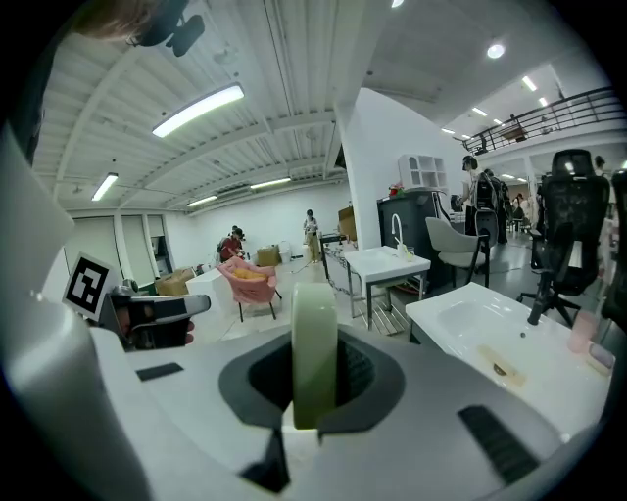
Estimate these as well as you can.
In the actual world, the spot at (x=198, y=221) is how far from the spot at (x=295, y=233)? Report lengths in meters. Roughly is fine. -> 3.7m
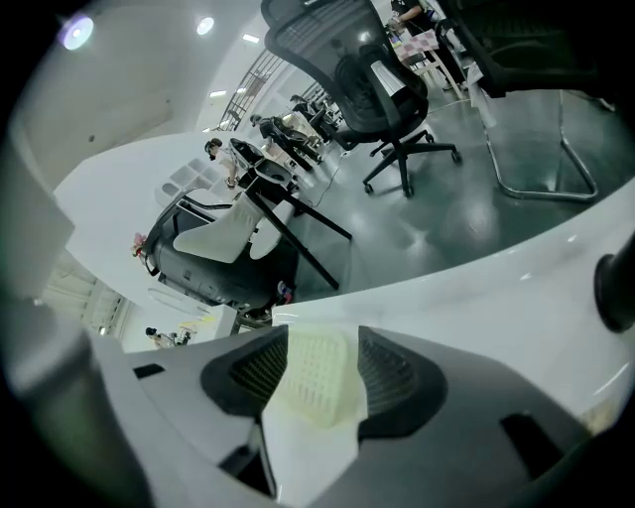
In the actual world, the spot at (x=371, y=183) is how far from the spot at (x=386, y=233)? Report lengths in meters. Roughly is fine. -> 0.6m
